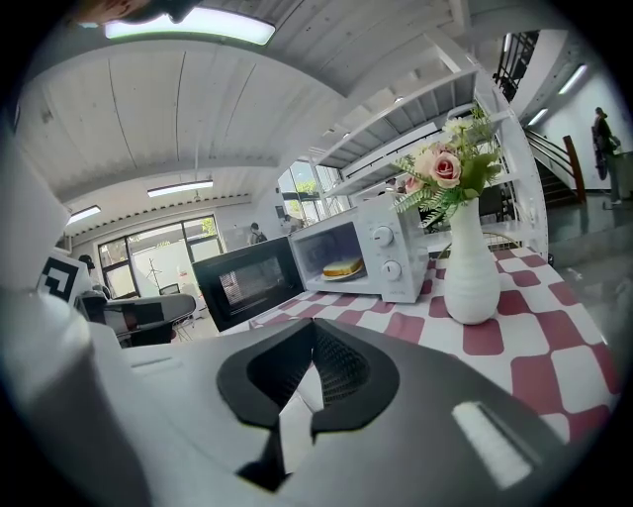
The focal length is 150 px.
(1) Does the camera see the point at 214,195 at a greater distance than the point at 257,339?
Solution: Yes.
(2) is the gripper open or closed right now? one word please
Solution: open
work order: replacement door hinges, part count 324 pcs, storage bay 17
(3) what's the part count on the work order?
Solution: 324 pcs
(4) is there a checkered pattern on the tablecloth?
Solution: yes, it has a red and white checkered pattern.
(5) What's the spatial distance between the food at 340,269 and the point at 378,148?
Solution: Around 189 cm.
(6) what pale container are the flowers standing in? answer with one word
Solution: vase
